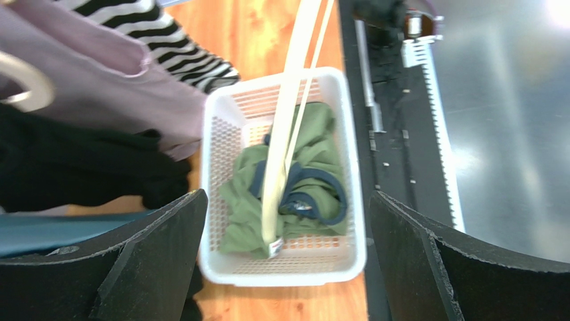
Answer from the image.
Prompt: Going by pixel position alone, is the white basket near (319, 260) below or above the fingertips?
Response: below

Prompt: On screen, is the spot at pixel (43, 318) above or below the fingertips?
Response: below

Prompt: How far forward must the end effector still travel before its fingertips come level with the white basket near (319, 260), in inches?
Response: 4.1 in

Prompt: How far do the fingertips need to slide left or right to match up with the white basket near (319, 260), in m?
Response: right 0.050 m

